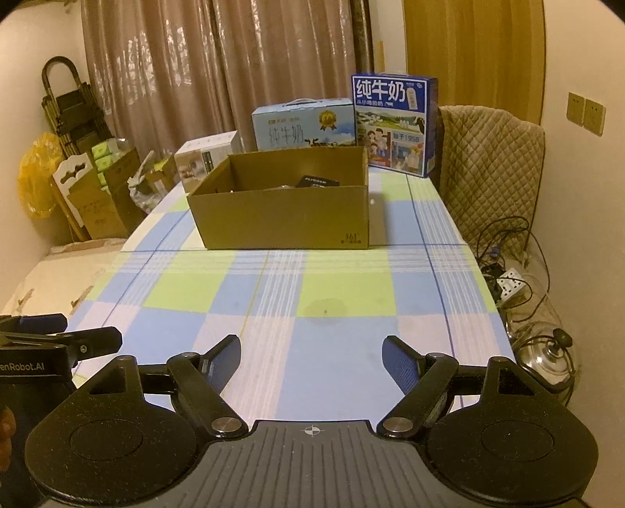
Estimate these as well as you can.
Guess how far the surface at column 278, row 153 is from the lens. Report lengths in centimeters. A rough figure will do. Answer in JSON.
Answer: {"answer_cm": 62}
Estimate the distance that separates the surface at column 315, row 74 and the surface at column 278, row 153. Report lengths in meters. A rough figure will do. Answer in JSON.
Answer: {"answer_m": 1.05}
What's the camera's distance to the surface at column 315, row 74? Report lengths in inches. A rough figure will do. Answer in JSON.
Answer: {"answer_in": 52}
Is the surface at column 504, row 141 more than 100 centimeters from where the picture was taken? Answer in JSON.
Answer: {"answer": false}
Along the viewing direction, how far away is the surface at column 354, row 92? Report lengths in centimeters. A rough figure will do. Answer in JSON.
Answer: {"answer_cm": 68}
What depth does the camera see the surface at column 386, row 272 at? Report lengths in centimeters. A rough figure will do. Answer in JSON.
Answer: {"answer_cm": 47}
